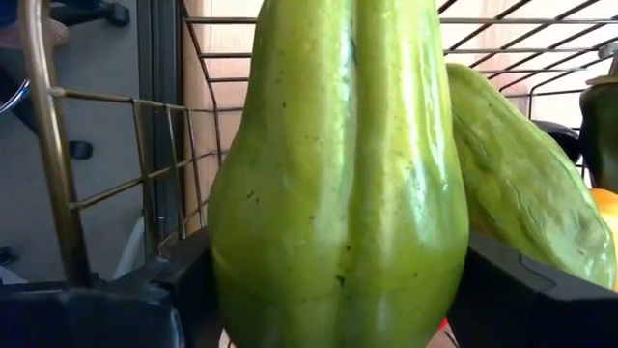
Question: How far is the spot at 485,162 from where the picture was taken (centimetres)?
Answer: About 12.3 centimetres from the camera.

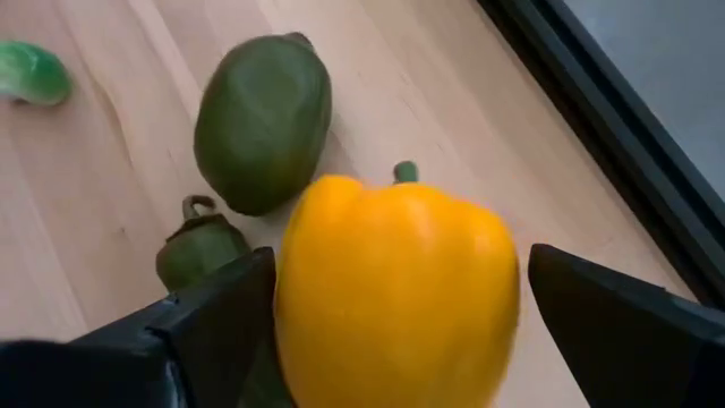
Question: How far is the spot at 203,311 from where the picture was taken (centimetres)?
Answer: About 7.0 centimetres from the camera.

